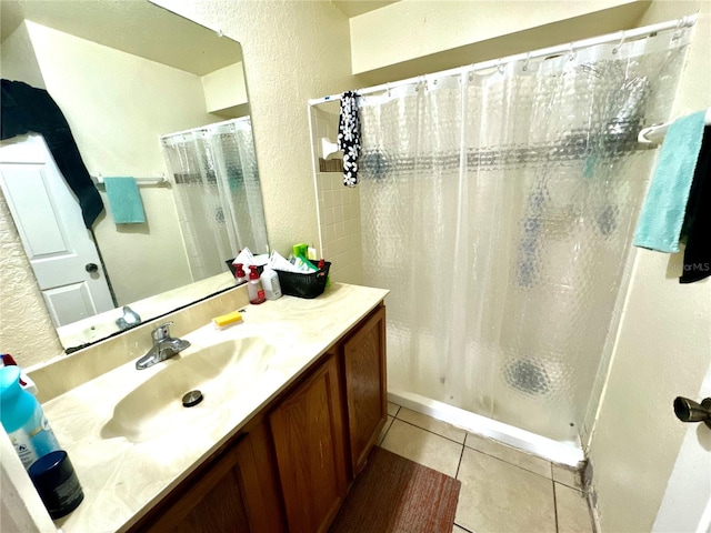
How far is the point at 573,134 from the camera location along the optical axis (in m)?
1.06

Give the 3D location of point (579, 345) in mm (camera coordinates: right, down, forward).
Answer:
(1033, 367, 1260)

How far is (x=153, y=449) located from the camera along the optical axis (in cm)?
56

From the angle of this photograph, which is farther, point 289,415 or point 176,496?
point 289,415

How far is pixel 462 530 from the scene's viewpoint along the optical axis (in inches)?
44.1

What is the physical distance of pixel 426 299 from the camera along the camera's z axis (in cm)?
158

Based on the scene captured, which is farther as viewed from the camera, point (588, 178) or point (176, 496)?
point (588, 178)

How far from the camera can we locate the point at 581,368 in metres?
1.29

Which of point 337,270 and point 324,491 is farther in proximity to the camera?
point 337,270

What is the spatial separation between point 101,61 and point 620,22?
2041 millimetres

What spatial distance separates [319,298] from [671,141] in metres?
1.21

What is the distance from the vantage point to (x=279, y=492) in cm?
76

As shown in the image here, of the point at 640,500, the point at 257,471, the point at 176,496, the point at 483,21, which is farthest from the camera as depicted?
the point at 483,21

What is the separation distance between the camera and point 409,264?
157 centimetres

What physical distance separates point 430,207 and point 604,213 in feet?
2.27

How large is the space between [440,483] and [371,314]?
894 mm

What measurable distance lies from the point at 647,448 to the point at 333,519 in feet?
3.60

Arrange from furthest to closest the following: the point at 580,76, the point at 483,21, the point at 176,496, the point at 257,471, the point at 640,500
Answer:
1. the point at 483,21
2. the point at 580,76
3. the point at 640,500
4. the point at 257,471
5. the point at 176,496

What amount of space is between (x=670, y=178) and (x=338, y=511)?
156 cm

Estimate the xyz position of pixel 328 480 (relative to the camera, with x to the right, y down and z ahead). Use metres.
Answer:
(-0.10, 0.78, 0.99)

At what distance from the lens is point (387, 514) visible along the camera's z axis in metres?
1.18

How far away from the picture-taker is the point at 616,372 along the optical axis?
1102 mm

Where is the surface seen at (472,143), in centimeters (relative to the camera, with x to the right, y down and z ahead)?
(52, -55, 121)
